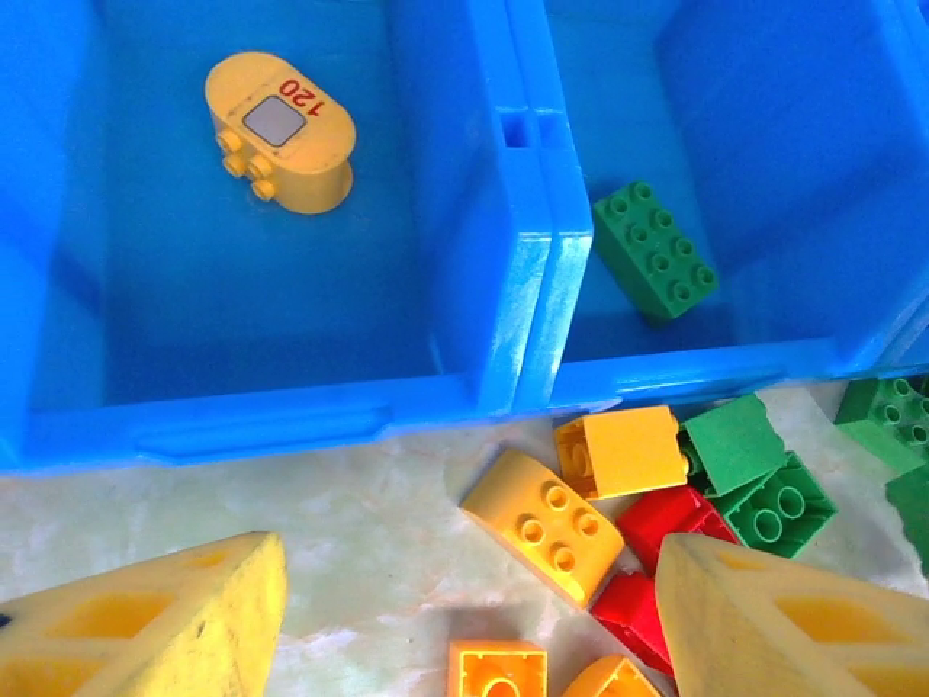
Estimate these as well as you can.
**Does the yellow brick seen at [553, 530] span less than 60 mm in width?**
Yes

**Where the small red plastic brick seen at [678, 508] currently is, that's where the yellow brick seen at [553, 530] should go; what's the move in the camera's left/right, up/down and forward/back directions? Use millimetres. Positive means right and down and forward.**
[53, -4, 15]

